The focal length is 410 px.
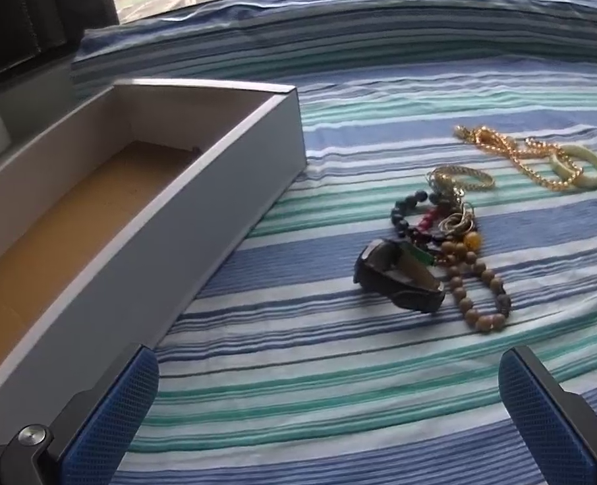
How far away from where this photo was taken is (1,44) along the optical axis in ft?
2.340

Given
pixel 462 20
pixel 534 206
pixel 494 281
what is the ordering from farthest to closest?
pixel 462 20 > pixel 534 206 > pixel 494 281

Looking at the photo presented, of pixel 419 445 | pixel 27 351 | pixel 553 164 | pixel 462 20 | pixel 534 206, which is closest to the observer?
pixel 27 351

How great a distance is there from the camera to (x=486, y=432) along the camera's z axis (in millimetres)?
232

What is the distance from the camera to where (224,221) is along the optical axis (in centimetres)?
36.5

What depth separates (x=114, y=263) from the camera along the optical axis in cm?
26.2

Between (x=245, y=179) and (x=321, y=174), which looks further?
(x=321, y=174)

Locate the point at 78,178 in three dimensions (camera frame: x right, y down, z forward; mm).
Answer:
(-321, -90, 527)

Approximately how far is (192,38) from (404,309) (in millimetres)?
605

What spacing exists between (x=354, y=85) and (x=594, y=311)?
0.496 m

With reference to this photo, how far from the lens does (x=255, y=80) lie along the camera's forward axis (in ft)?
2.270

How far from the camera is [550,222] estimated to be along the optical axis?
13.99 inches

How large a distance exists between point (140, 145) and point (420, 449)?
0.547 meters

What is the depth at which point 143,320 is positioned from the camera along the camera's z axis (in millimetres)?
302

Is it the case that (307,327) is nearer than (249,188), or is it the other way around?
(307,327)

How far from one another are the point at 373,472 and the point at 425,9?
0.724 meters

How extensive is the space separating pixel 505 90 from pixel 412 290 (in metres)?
0.460

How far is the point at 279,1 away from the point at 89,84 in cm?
39.8

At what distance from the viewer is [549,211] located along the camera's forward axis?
368 mm

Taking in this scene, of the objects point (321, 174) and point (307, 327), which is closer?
point (307, 327)

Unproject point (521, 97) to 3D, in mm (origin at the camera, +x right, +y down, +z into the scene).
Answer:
(350, -230, 545)

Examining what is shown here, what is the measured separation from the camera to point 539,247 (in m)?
0.336

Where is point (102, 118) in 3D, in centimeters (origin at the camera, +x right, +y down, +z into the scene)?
(-29.0, -17.8, 52.9)
